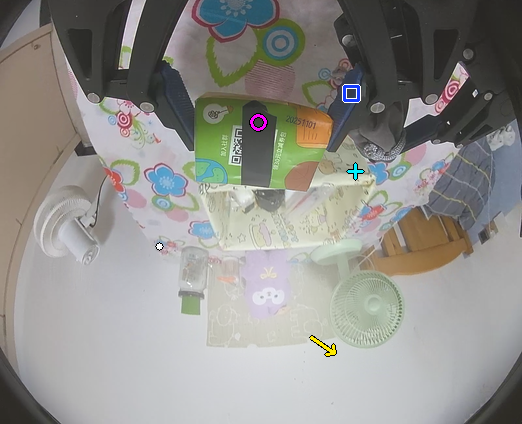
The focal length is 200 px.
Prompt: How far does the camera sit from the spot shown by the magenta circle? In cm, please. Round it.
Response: Approximately 10 centimeters

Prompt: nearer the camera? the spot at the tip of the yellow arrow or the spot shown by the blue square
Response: The spot shown by the blue square

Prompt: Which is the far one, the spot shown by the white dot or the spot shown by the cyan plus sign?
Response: The spot shown by the white dot

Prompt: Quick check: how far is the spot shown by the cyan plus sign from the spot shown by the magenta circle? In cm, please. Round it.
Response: Approximately 15 centimeters

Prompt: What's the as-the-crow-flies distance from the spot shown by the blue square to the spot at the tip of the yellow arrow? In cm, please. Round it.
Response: Approximately 72 centimeters

